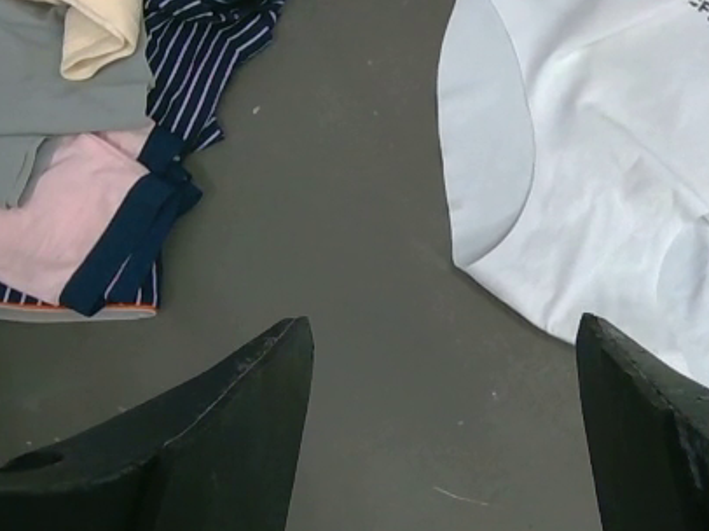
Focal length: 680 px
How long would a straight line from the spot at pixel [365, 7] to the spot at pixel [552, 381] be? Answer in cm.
about 21.6 centimeters
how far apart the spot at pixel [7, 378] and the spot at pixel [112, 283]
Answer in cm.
about 7.3 centimeters
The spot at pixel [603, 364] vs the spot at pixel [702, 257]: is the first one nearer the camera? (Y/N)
Y
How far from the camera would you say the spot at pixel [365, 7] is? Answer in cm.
about 35.9 centimeters
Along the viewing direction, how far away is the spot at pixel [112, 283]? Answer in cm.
about 31.0 centimeters
